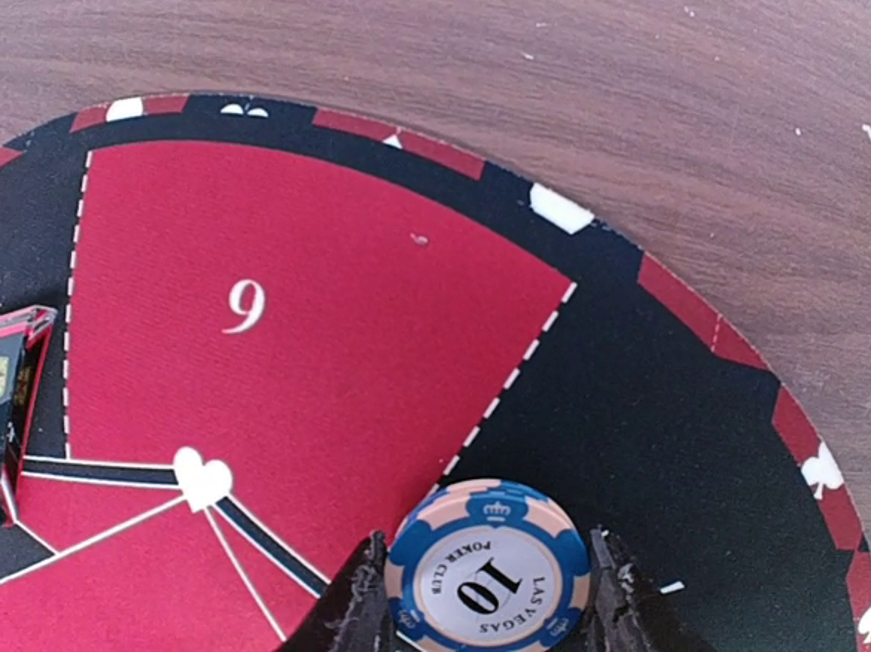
The separation between the fingertips and the glossy blue-and-cream round poker chip near (487, 563) measures 1 centimeter.
